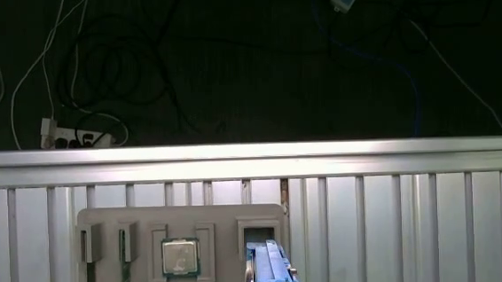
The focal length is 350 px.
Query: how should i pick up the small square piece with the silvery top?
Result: hold it gently by its edges and avoid touching the underside.
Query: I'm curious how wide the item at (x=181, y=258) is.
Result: approximately 3.5 centimeters
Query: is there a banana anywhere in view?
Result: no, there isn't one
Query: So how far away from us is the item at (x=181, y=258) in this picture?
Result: approximately 34.1 centimeters
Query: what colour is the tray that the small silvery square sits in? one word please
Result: grey
